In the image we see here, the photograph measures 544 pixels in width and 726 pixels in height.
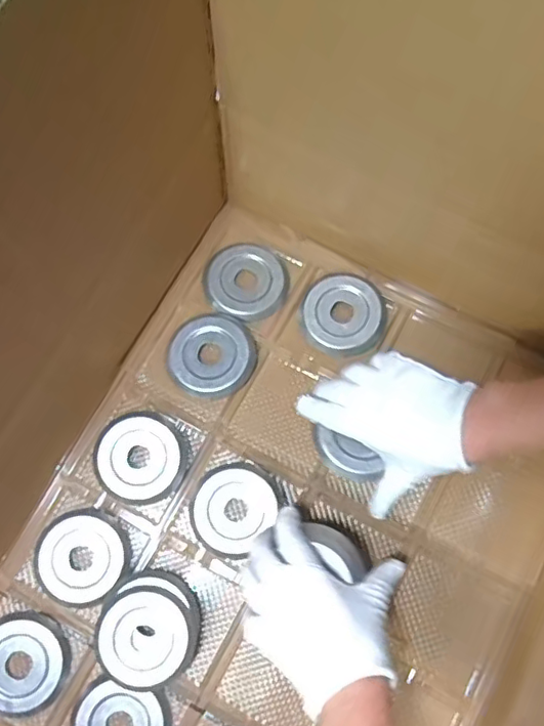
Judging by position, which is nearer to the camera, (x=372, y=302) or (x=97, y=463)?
(x=97, y=463)

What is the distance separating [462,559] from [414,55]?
1.347 ft

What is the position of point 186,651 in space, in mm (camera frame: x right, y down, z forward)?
(-73, 248, 501)

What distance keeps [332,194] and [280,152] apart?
0.059 m

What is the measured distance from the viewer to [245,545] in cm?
52.8

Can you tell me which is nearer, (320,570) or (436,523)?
(320,570)

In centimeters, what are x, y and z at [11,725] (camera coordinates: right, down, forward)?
(-22.6, 31.5, 50.1)

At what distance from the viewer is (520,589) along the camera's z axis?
1.741 ft

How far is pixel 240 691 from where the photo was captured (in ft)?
1.680

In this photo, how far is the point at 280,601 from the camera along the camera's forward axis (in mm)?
438

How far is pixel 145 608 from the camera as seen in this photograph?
513mm

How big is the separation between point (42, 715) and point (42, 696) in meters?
0.015

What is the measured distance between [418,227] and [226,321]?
0.652ft

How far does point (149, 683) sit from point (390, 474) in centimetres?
27.1

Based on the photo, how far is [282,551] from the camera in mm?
457

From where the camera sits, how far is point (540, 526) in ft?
1.734

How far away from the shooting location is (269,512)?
0.538 m

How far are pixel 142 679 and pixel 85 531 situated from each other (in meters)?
0.138

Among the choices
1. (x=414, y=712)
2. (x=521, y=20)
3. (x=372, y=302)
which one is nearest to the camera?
(x=521, y=20)

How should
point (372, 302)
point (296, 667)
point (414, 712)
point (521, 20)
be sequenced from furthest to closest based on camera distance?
point (372, 302) → point (414, 712) → point (296, 667) → point (521, 20)

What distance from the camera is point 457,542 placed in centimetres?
54.5

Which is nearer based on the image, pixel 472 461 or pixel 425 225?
pixel 472 461

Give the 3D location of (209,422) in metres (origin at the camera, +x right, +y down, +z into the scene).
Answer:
(-0.060, 0.057, 0.574)
